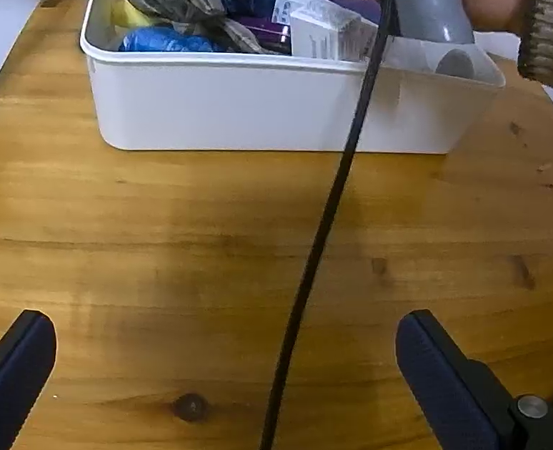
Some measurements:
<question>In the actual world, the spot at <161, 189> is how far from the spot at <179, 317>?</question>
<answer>approximately 83mm</answer>
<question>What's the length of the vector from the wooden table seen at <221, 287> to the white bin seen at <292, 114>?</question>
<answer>approximately 114mm</answer>
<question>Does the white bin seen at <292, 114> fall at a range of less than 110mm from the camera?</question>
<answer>no</answer>
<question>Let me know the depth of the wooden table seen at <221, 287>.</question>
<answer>approximately 235mm</answer>
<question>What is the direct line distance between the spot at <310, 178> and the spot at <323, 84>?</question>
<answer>approximately 70mm</answer>
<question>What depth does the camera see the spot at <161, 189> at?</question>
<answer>approximately 260mm</answer>
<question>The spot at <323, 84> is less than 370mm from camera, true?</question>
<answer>yes</answer>
